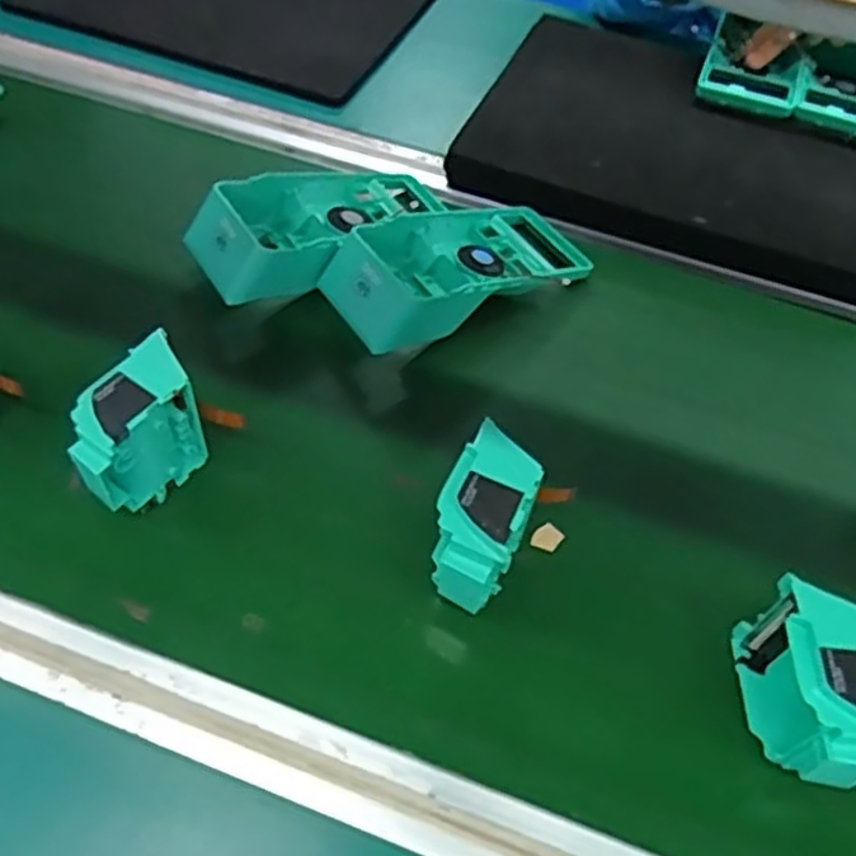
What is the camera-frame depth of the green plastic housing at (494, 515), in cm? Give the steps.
Edge pixels: (513, 441), (442, 598)
Actual span across the view ≈ 8.9 cm
Span in the image = √((513 - 442)² + (598 - 441)²) = 172 px
Focal length ≈ 800 px
Depth = focal length · actual span / span in the image = 800 · 8.9 / 172 = 41.4 cm
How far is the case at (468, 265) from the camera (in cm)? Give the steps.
Edge pixels: (338, 314), (550, 223)
Actual span across the view ≈ 15.8 cm
Span in the image = √((550 - 338)² + (314 - 223)²) = 231 px
Depth = focal length · actual span / span in the image = 800 · 15.8 / 231 = 54.7 cm
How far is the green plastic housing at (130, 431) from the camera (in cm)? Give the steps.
Edge pixels: (82, 481), (191, 384)
Actual span across the view ≈ 7.9 cm
Span in the image = √((191 - 82)² + (481 - 384)²) = 146 px
Depth = focal length · actual span / span in the image = 800 · 7.9 / 146 = 43.3 cm
